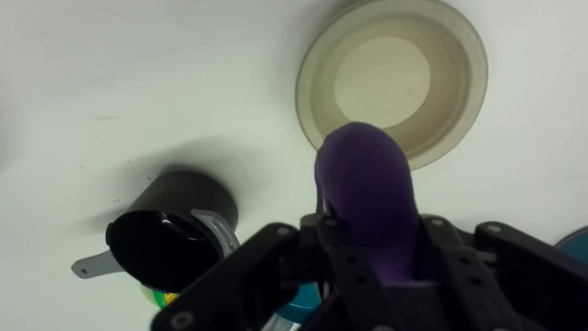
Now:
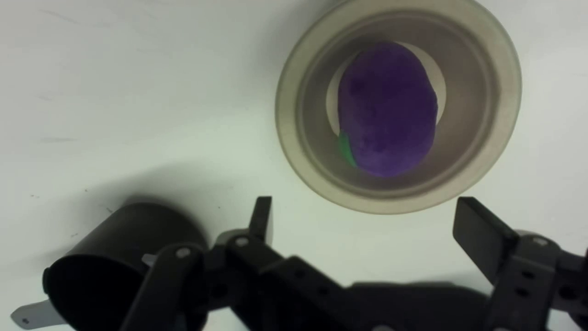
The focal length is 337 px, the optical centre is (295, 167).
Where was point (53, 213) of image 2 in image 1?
[100, 181]
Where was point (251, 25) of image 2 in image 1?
[275, 22]
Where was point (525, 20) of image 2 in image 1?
[492, 18]
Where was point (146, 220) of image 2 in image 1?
[186, 184]
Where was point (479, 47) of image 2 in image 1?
[455, 42]
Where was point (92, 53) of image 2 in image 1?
[140, 45]
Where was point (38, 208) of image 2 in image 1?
[87, 178]
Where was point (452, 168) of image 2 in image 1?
[434, 136]
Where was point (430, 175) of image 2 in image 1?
[418, 142]
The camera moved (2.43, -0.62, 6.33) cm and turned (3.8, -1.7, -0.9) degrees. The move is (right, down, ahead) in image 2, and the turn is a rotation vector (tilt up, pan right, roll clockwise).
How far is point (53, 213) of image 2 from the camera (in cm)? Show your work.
Match in image 1: (100, 181)
Lens distortion: small
Without the rotation = (100, 181) rotated by (-3.8, 1.7, 0.9) degrees = (112, 200)
Shift in x = 112 - 53 = 59 px
Pixels from centre = 112 - 295 = -183 px
Depth = (focal length · move right - pixels from centre · move ahead) / shift = (337 · 2.43 - (-183) · 6.33) / 59 = (818.91 - (-1158.39)) / 59 = 1977.3 / 59 = 33.5 cm
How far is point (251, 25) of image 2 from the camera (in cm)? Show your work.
Match in image 1: (275, 22)
Lens distortion: small
Without the rotation = (275, 22) rotated by (-3.8, 1.7, 0.9) degrees = (287, 48)
Shift in x = 287 - 251 = 36 px
Pixels from centre = 287 - 295 = -8 px
Depth = (focal length · move right - pixels from centre · move ahead) / shift = (337 · 2.43 - (-8) · 6.33) / 36 = (818.91 - (-50.64)) / 36 = 869.55 / 36 = 24.2 cm
